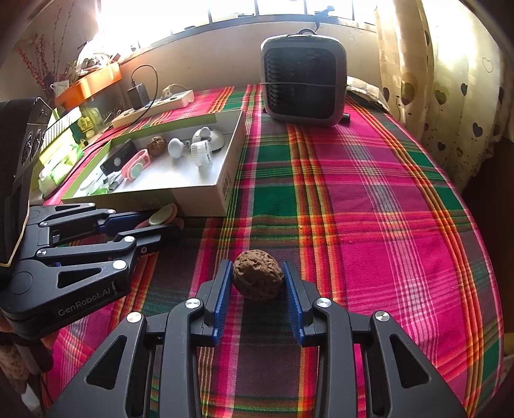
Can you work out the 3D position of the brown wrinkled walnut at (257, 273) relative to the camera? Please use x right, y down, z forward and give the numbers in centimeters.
(0.1, 3.0, 10.0)

